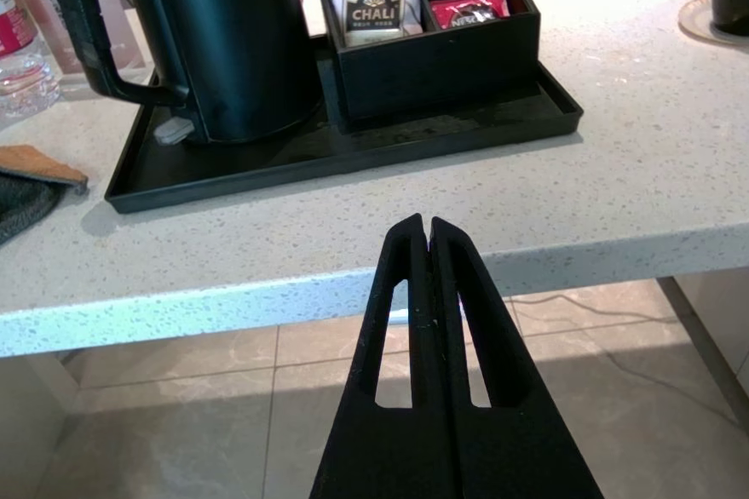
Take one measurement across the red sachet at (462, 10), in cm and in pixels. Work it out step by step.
Real size ~ 6.4 cm
Opposite edges: (435, 15), (506, 4)
Apparent size = sqrt((506 - 435)**2 + (15 - 4)**2) = 72 px
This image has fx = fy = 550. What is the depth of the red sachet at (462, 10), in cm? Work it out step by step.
Distance = focal length * real size / apparent size = 550 * 6.4 / 72 = 48.9 cm
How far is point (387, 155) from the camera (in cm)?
42.4
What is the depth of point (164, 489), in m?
1.193
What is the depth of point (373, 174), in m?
0.426
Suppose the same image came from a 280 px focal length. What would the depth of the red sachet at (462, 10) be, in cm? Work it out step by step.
Distance = focal length * real size / apparent size = 280 * 6.4 / 72 = 24.9 cm
